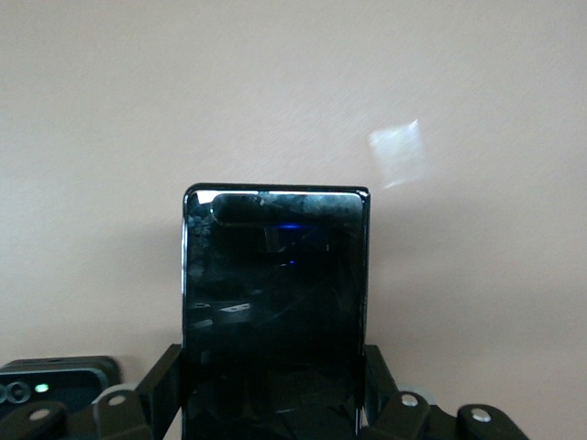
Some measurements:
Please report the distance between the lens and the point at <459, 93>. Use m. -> 0.184
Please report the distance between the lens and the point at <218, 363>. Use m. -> 0.133
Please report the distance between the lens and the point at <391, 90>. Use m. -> 0.185
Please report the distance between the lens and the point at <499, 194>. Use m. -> 0.188
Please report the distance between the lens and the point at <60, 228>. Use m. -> 0.201
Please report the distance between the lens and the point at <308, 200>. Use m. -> 0.130
